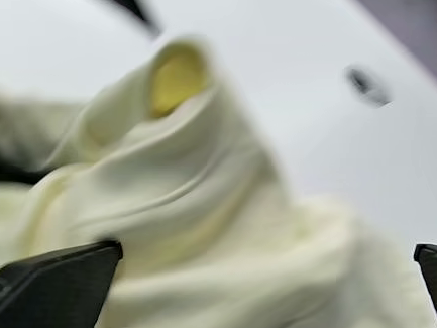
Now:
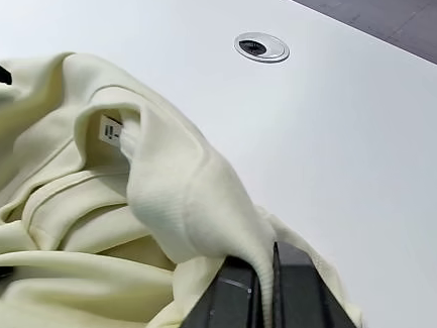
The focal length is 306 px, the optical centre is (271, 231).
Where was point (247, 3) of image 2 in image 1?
[363, 33]
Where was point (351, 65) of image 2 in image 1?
out of view
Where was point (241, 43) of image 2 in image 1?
[351, 74]
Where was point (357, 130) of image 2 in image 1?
[436, 201]
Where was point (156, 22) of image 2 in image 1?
[280, 22]
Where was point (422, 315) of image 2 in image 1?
out of view
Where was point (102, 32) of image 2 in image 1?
[230, 13]
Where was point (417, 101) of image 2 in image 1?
out of view
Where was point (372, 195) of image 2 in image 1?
out of view
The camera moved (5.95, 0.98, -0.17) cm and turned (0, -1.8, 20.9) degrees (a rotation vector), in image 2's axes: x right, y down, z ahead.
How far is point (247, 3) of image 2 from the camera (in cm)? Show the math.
In image 1: (363, 33)
Lens distortion: small
With the camera's turn undone = (363, 33) rotated by (0, 1.8, -20.9) degrees = (296, 10)
Disparity in x = 296 - 247 = 49 px
Pixels from centre = 296 - 271 = 25 px
Depth = (focal length * move right - pixels from centre * move ahead) / disparity = (306 * 5.95 - 25 * (-0.17)) / 49 = (1820.7 - (-4.25)) / 49 = 1824.95 / 49 = 37.2 cm
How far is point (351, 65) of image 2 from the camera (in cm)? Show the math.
In image 1: out of view, so can't triangulate
Depth: about 33.3 cm
